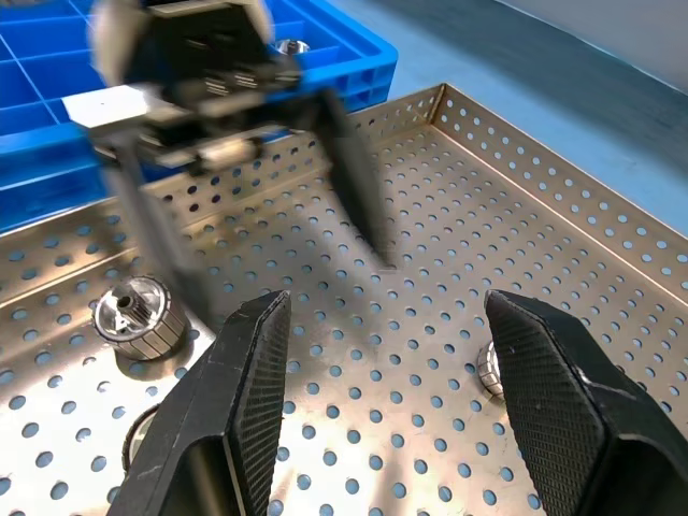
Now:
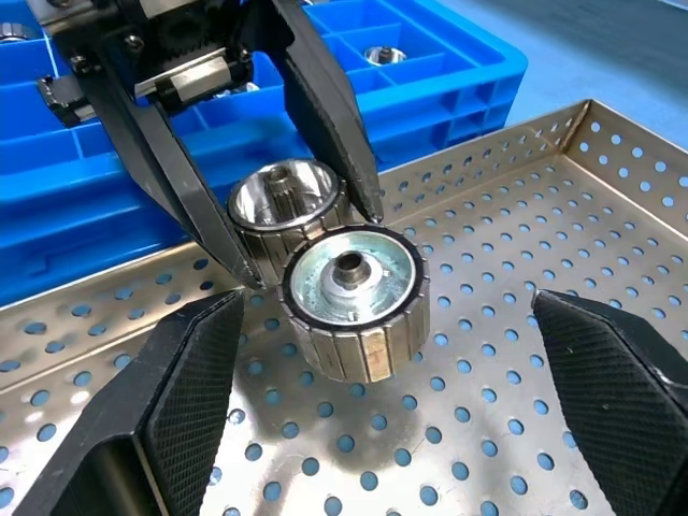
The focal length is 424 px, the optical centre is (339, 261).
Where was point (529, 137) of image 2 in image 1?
[402, 110]
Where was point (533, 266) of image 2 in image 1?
[407, 201]
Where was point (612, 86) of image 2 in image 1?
[469, 74]
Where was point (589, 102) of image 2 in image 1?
[444, 85]
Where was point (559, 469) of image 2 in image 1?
[421, 318]
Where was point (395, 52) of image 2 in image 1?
[300, 44]
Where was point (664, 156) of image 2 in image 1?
[493, 123]
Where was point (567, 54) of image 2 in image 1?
[437, 47]
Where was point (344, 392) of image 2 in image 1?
[279, 285]
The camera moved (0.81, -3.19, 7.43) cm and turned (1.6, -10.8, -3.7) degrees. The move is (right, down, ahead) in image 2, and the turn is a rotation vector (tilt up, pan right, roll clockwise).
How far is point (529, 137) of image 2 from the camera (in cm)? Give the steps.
In image 1: (402, 110)
Lens distortion: small
Without the rotation = (402, 110) rotated by (-1.6, 10.8, 3.7) degrees = (496, 123)
Shift in x = 496 - 529 = -33 px
Pixels from centre = 496 - 339 = 157 px
Depth = (focal length * move right - pixels from centre * move ahead) / shift = (424 * 0.81 - 157 * 7.43) / (-33) = (343.44 - 1166.51) / (-33) = -823.07 / (-33) = 24.9 cm
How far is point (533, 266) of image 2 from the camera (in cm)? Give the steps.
In image 1: (407, 201)
Lens distortion: small
Without the rotation = (407, 201) rotated by (-1.6, 10.8, 3.7) degrees = (496, 218)
Shift in y = 218 - 266 = -48 px
Pixels from centre = 218 - 261 = -43 px
Depth = (focal length * move down - pixels from centre * move ahead) / shift = (424 * (-3.19) - (-43) * 7.43) / (-48) = (-1352.56 - (-319.49)) / (-48) = -1033.07 / (-48) = 21.5 cm
